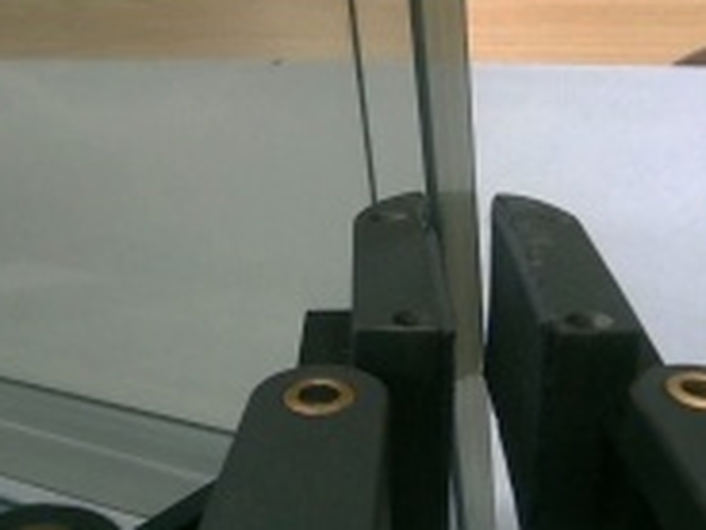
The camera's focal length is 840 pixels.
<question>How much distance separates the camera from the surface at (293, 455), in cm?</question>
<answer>It's 6.4 cm away.</answer>
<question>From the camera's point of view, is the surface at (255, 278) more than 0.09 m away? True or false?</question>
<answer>true</answer>
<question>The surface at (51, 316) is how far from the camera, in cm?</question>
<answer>That's 17.0 cm.</answer>
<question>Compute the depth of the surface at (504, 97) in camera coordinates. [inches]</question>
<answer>10.0 in.</answer>
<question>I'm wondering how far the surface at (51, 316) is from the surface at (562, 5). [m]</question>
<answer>About 0.230 m.</answer>
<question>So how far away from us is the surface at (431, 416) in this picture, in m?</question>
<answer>I'd estimate 0.078 m.</answer>
